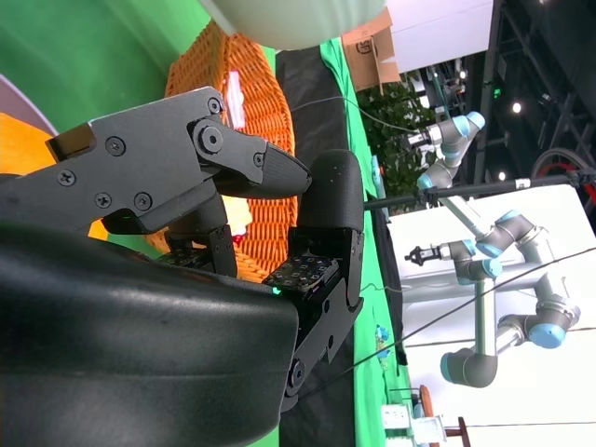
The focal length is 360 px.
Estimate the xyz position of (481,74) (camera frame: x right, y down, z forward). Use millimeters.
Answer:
(2706, -2217, 5391)

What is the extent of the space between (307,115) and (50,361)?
1.19 m

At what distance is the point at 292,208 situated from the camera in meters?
0.43

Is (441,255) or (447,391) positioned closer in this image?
(441,255)

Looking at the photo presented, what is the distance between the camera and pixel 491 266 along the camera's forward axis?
4.489 ft

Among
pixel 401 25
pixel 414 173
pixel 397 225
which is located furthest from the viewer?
pixel 414 173

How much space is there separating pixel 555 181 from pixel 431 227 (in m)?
1.30

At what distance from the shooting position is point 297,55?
1319 mm

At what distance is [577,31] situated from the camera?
370.0 centimetres

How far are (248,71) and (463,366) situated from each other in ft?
4.38

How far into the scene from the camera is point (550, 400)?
1650 mm

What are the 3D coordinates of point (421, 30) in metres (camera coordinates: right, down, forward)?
(0.874, -1.405, 2.623)

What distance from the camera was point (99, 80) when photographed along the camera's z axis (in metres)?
0.28

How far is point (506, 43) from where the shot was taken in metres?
4.92

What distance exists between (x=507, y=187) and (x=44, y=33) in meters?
0.93

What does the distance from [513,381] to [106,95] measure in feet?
6.74

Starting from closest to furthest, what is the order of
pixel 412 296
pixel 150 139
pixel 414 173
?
pixel 150 139
pixel 412 296
pixel 414 173

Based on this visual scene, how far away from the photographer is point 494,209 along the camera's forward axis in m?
2.04

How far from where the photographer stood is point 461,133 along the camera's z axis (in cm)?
131.0

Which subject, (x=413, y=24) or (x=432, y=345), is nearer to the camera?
(x=432, y=345)

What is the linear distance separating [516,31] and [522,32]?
12.6 centimetres

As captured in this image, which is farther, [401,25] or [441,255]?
[401,25]

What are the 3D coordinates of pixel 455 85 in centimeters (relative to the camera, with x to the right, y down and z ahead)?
(236.6, -210.9, 552.1)
